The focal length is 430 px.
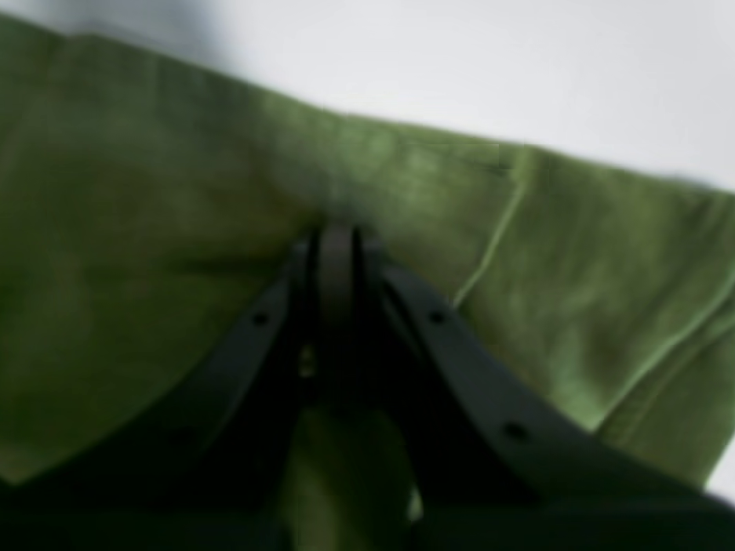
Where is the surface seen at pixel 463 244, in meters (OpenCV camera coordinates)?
(0.027, -0.009, 0.121)

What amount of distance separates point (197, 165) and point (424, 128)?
0.068 metres

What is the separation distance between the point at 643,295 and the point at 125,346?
0.486ft

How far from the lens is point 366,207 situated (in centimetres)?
12.1

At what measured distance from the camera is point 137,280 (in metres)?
0.118

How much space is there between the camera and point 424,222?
0.121 meters

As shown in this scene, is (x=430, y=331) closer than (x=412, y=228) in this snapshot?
Yes

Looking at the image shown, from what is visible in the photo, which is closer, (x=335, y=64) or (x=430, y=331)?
(x=430, y=331)

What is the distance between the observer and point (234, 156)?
0.388 ft

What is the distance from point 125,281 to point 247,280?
1.34 inches

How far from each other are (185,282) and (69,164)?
0.044 meters

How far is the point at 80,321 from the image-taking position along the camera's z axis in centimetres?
11.6

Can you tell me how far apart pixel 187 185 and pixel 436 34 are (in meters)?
0.085

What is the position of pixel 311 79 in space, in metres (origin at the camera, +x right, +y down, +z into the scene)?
(-0.017, -0.059, 0.130)

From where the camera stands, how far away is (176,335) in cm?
11.9

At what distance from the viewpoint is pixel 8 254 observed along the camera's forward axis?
4.41 inches

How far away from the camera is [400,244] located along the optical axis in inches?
4.72

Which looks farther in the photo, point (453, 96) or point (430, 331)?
point (453, 96)

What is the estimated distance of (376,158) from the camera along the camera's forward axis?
128mm

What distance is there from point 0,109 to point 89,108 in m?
0.024

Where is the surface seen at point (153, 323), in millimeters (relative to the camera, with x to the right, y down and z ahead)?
(-60, 13, 118)
